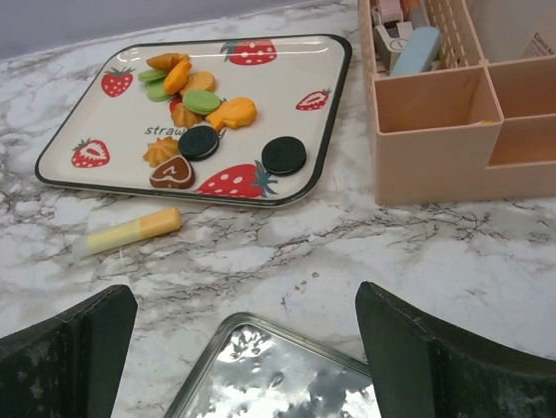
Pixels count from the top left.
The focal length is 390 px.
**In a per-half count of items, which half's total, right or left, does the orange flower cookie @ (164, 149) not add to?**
Right

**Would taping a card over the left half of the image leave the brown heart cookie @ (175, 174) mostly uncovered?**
No

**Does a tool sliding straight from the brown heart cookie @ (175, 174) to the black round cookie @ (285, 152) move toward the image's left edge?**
No

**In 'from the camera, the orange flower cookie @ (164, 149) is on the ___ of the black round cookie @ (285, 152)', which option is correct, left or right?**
Left

